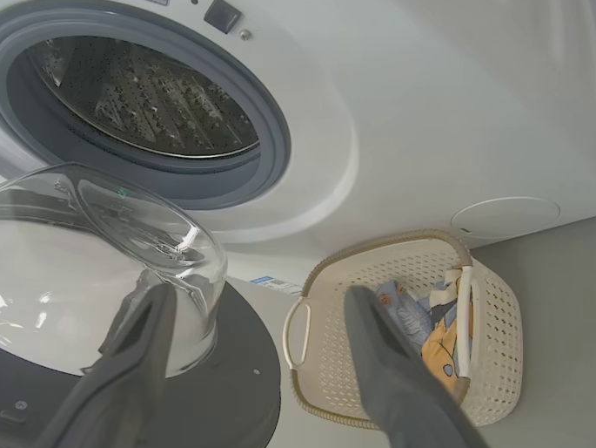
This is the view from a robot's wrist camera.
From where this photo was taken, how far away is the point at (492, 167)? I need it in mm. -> 407mm
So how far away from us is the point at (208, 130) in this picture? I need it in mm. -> 577mm
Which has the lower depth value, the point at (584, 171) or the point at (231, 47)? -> the point at (231, 47)
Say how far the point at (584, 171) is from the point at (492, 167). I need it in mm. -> 75mm
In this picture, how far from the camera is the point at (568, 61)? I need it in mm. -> 429mm
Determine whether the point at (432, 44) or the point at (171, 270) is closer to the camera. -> the point at (432, 44)
